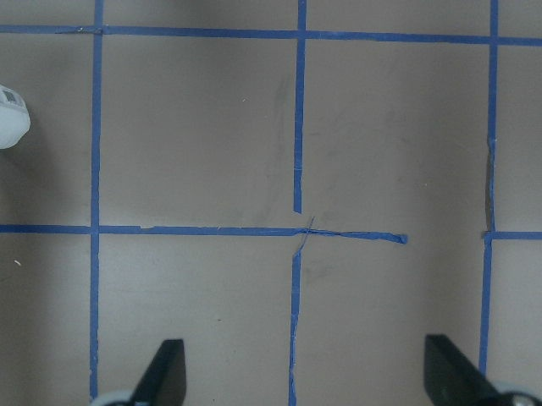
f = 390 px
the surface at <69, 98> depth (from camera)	46.5 centimeters
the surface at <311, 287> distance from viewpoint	47.8 centimeters
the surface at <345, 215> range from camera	47.8 centimeters
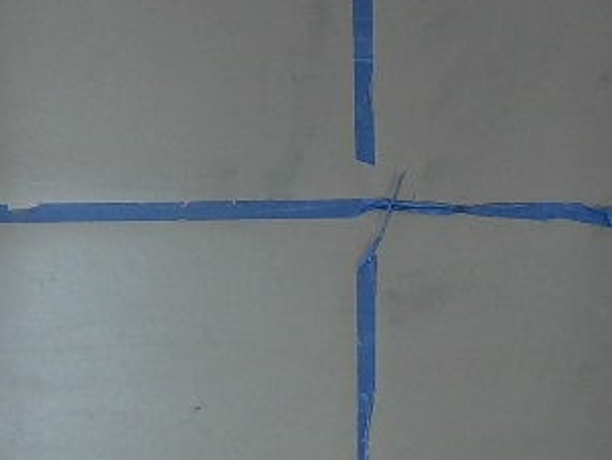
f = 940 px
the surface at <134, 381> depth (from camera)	50.8 centimeters
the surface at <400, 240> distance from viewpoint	49.5 centimeters
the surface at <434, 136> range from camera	48.8 centimeters
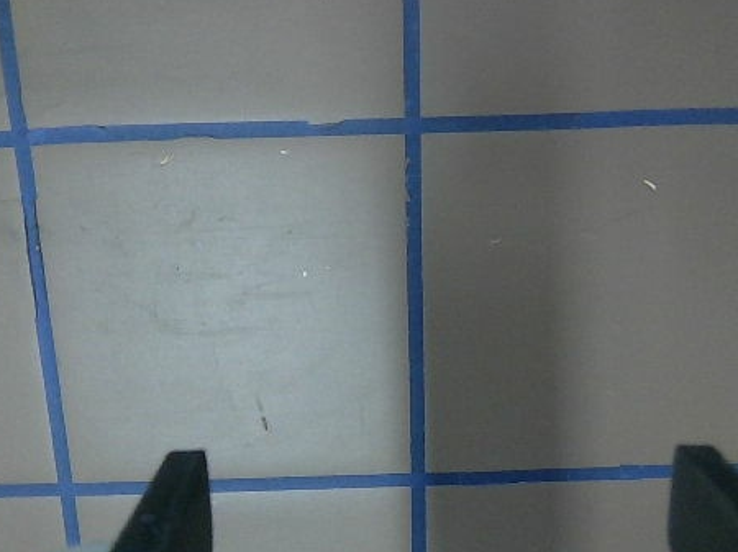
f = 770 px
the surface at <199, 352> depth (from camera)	51.4 centimeters
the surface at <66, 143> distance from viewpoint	48.2 centimeters
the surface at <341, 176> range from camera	48.5 centimeters
